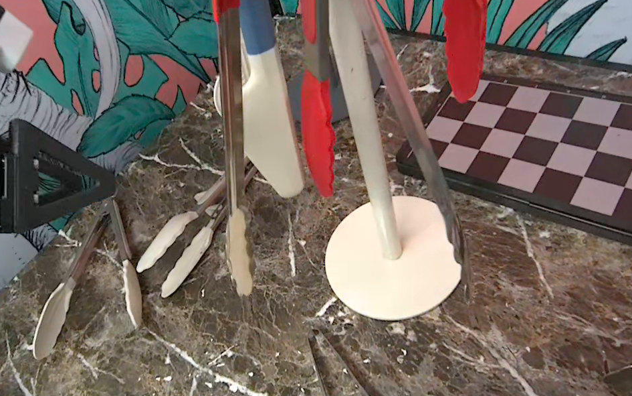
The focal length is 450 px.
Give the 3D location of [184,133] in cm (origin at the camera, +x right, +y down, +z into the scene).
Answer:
(-20.8, -9.0, 69.9)

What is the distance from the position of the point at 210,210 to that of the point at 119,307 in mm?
157

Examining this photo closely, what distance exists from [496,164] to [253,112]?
29.4 centimetres

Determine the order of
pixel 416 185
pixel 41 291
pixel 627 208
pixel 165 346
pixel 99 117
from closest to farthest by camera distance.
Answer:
pixel 627 208
pixel 165 346
pixel 416 185
pixel 41 291
pixel 99 117

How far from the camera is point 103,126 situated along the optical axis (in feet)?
2.274

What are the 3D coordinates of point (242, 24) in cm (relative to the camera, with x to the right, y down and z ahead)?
(-3.9, -8.2, 23.8)

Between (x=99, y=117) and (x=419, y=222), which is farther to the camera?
(x=99, y=117)

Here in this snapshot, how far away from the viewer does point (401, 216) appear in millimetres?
489

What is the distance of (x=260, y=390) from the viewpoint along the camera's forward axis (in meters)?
0.410

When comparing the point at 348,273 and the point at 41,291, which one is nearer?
the point at 348,273

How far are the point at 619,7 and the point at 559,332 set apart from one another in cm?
36.5

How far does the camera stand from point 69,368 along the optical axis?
479mm

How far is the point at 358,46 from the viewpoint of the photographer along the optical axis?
0.293 m

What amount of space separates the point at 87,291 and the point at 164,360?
16.7cm

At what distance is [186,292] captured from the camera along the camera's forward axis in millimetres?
503

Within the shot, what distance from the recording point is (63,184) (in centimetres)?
30.7

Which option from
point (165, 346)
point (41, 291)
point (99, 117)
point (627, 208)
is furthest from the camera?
point (99, 117)

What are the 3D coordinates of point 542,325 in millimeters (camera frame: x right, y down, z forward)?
(189, 102, 389)

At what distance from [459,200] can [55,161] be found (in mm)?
381

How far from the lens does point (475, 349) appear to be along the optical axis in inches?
15.32

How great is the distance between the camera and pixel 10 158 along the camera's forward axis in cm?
26.4

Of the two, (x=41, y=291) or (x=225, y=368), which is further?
(x=41, y=291)

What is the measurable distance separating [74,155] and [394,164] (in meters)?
0.357
